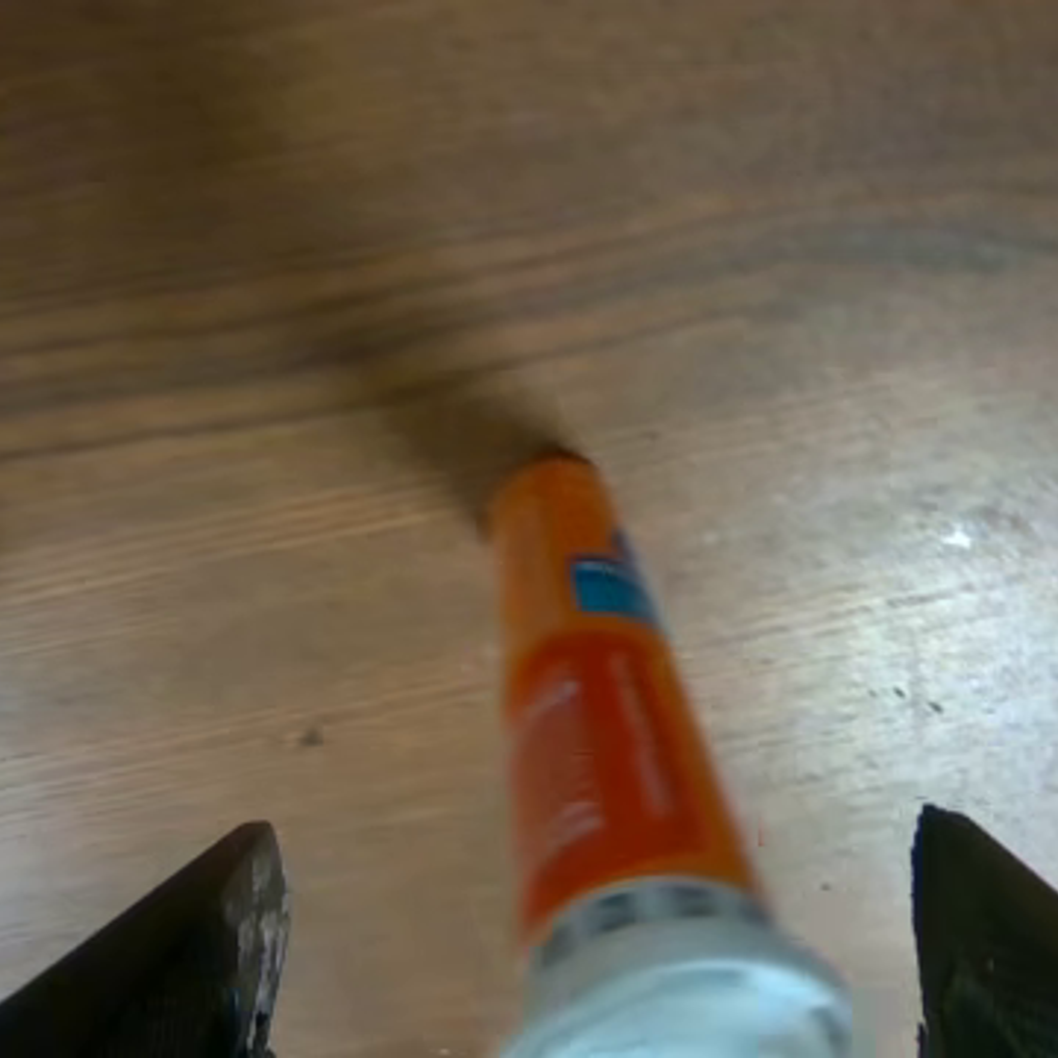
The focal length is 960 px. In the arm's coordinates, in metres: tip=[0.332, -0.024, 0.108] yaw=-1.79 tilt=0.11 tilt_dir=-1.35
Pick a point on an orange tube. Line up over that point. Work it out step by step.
Orange tube: at (618, 806)
Where the gripper would land: (559, 876)
Error right in the image ≈ 0.006 m
Error up in the image ≈ 0.003 m
Image right, in the arm's axes = (cos(yaw), sin(yaw)) = (cos(-1.79), sin(-1.79)) = (-0.217, -0.976)
Image up, in the arm's axes = (-sin(yaw), cos(yaw)) = (0.976, -0.217)
Move = error right · image right + error up · image up = 0.006 · (-0.217, -0.976) + 0.003 · (0.976, -0.217) = (0.002, -0.007) m
Goal = tip + move = (0.332, -0.024) + (0.002, -0.007) = (0.334, -0.031) m
Distance to move = √(0.002² + (-0.007)²) = 0.007 m
Lined up before the move (within 0.02 m)? 0.007 < 0.02, so yes
